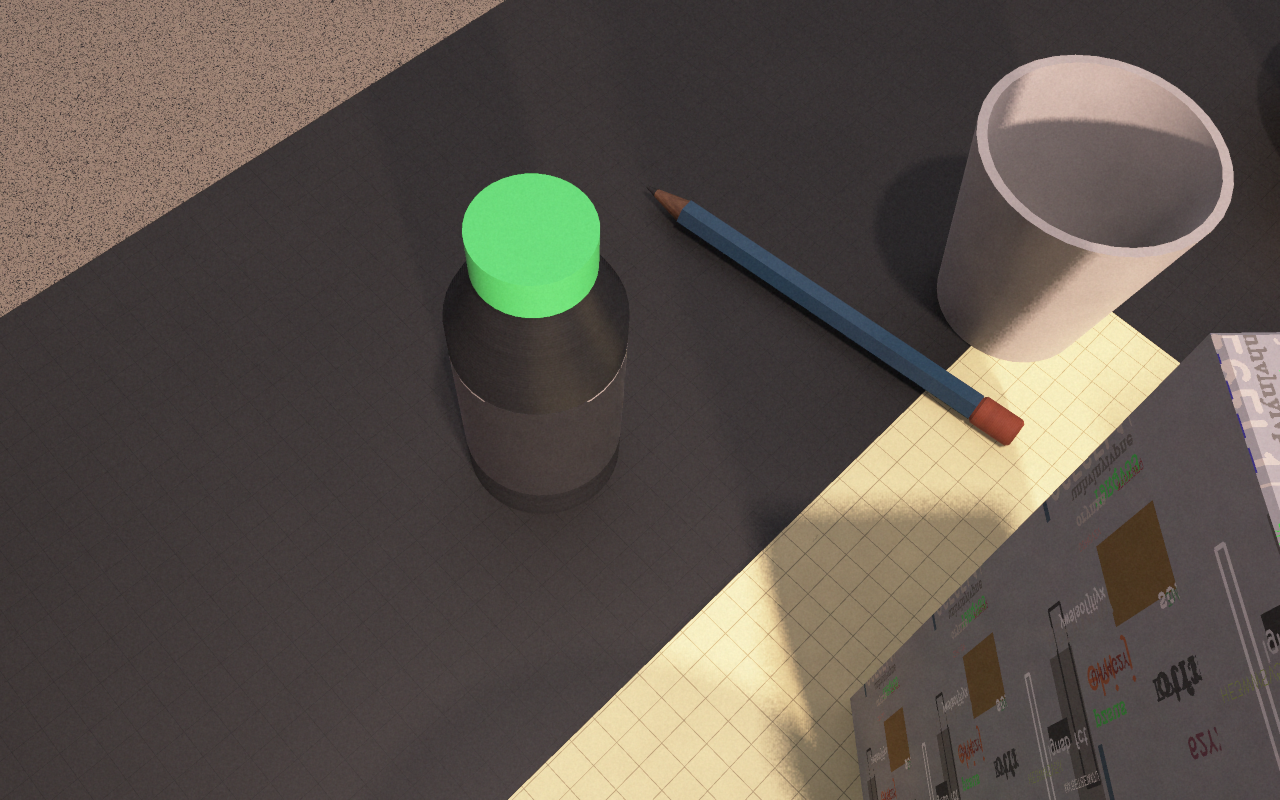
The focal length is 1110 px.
d(the cup at (1087, 183), the pencil at (845, 319)) = 88 millimetres
distance camera to the spot at pixel (898, 248) = 381 millimetres
the cup at (1087, 183) distance from viewpoint = 353 millimetres
